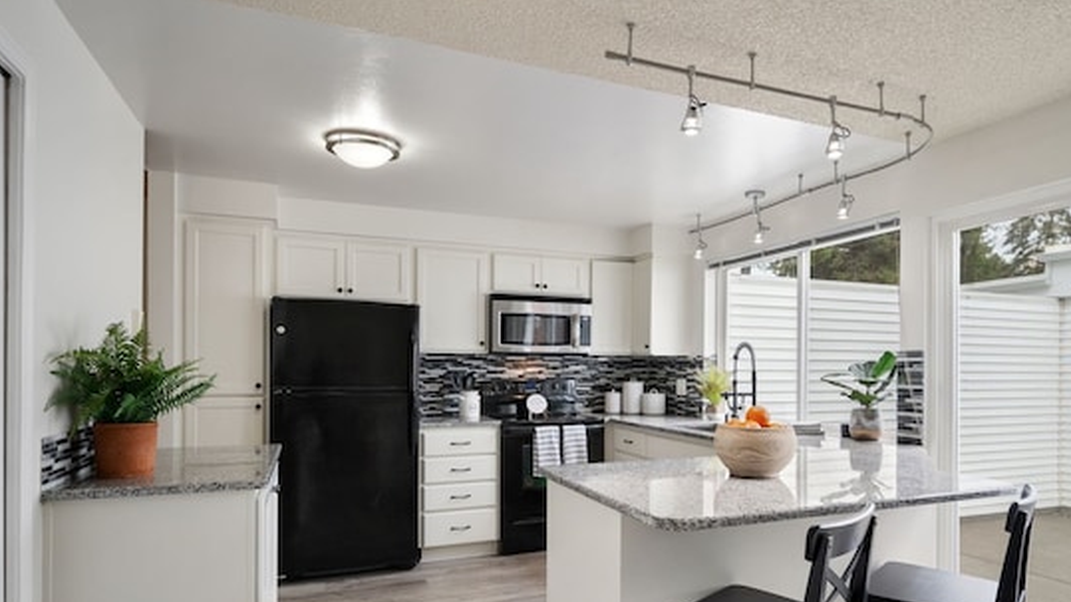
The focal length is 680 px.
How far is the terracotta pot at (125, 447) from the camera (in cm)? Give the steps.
Edges: (94, 450), (157, 450)
Real size ≈ 20.3 cm
Apparent size = 157 − 94 = 63 px
Distance from the camera = focal length × real size ÷ apparent size = 680 × 20.3 ÷ 63 = 219.1 cm
